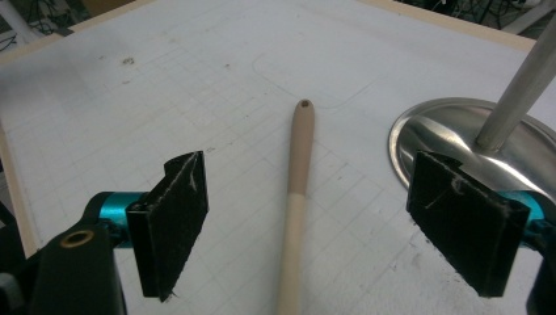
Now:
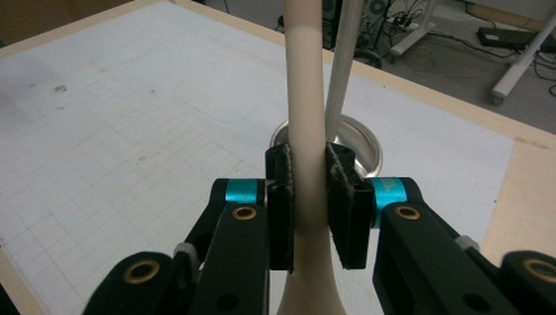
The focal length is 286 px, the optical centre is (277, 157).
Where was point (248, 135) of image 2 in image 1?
[353, 128]
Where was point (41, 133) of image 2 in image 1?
[102, 110]
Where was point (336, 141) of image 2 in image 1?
[501, 145]
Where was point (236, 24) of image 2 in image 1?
out of view
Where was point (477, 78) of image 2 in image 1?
out of view
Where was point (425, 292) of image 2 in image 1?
on the gripper
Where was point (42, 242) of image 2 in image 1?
hidden
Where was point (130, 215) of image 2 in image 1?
hidden
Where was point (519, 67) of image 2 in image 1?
out of view
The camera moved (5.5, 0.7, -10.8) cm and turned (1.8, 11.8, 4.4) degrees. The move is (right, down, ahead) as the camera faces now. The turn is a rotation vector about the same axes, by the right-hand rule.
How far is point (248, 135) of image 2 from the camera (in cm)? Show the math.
In image 1: (353, 128)
Lens distortion: small
Corrected for the turn = (353, 128) rotated by (-1.8, -11.8, -4.4) degrees = (290, 135)
Parallax in x = 290 - 248 = 42 px
Pixels from centre = 290 - 277 = 13 px
Depth = (focal length × move right - pixels from centre × move ahead) / parallax = (286 × 5.5 - 13 × (-10.8)) / 42 = (1573 - (-140.4)) / 42 = 1713.4 / 42 = 40.8 cm
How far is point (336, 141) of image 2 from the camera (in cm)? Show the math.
In image 1: (501, 145)
Lens distortion: small
Corrected for the turn = (501, 145) rotated by (-1.8, -11.8, -4.4) degrees = (417, 142)
Parallax in x = 417 - 336 = 81 px
Pixels from centre = 417 - 277 = 140 px
Depth = (focal length × move right - pixels from centre × move ahead) / parallax = (286 × 5.5 - 140 × (-10.8)) / 81 = (1573 - (-1512)) / 81 = 3085 / 81 = 38.1 cm
